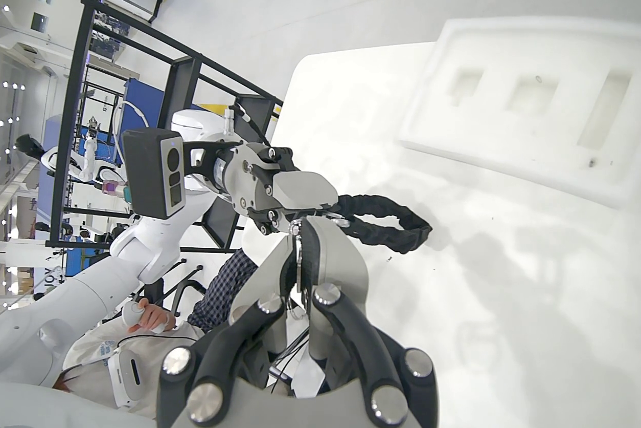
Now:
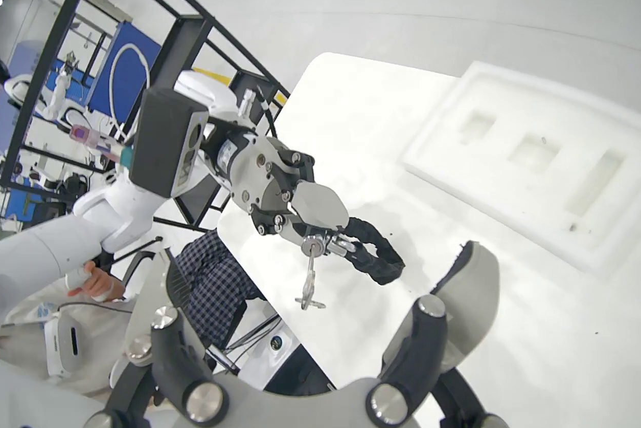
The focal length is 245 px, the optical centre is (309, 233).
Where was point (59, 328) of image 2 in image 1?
[120, 362]
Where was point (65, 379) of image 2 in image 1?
[132, 408]
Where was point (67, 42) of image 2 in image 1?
[88, 110]
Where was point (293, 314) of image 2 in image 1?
hidden
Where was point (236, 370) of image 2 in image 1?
[288, 379]
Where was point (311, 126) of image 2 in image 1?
[307, 129]
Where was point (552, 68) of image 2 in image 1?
[548, 6]
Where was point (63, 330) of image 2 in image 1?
[124, 363]
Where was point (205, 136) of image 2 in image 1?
[198, 160]
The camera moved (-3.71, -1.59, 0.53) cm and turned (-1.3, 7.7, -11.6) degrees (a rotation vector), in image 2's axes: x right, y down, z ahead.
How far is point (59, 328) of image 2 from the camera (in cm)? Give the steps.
Same point in image 1: (120, 362)
Lens distortion: too large to triangulate
Depth by eye ≈ 60.0 cm
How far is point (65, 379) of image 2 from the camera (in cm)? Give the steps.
Same point in image 1: (132, 408)
Lens distortion: too large to triangulate
Depth by eye ≈ 55.5 cm
